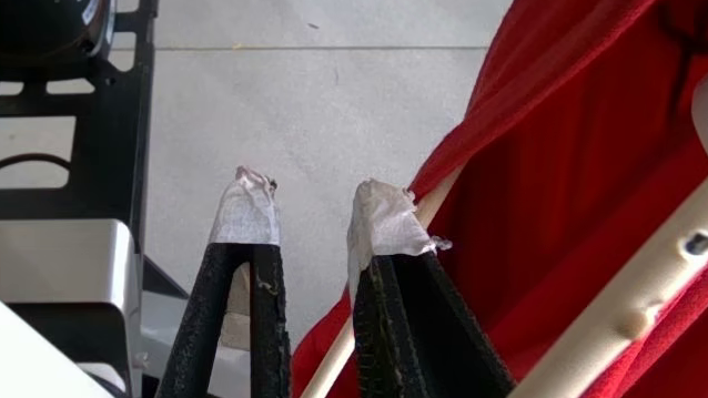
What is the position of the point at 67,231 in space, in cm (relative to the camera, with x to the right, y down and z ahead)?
(-16.7, 1.8, 40.0)

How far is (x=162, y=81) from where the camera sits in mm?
1079

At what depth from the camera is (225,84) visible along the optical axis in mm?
1078

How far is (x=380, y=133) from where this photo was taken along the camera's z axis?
1.052 meters

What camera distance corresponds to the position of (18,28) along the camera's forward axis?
0.416m

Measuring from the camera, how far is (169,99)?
3.510 ft

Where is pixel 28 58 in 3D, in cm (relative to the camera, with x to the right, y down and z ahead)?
(-20.9, -9.1, 44.0)

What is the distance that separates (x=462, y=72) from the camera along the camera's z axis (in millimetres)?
1117

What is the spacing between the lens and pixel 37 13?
0.412 meters

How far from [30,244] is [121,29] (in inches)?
6.66

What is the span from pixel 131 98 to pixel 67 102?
43mm

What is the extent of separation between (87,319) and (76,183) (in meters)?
0.088

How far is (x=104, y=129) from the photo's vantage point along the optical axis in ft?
1.451

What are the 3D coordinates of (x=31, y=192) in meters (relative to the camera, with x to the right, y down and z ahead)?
(-0.196, -0.005, 0.415)

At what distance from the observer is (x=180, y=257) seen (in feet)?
3.057

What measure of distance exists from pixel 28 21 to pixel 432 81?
29.85 inches

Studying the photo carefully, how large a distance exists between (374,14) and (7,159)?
0.807 meters

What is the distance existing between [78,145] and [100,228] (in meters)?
0.065
